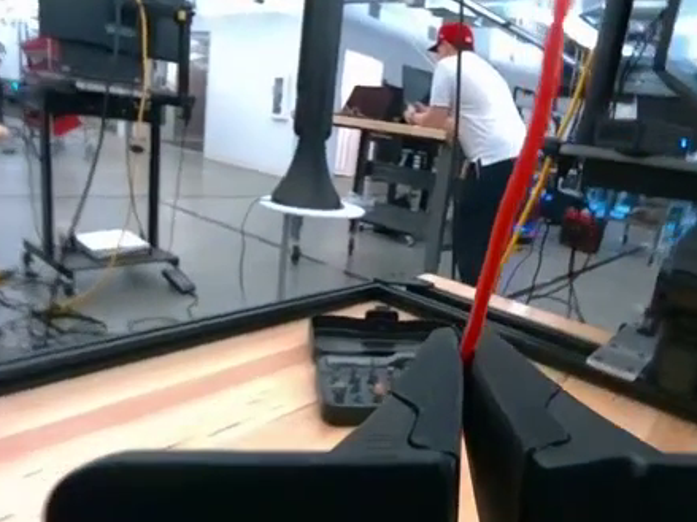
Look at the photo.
the spot at pixel (156, 26) distance from viewpoint ... 2.4 m
the spot at pixel (396, 173) distance from viewpoint ... 3.6 m
the spot at pixel (40, 246) distance from viewpoint ... 2.9 m
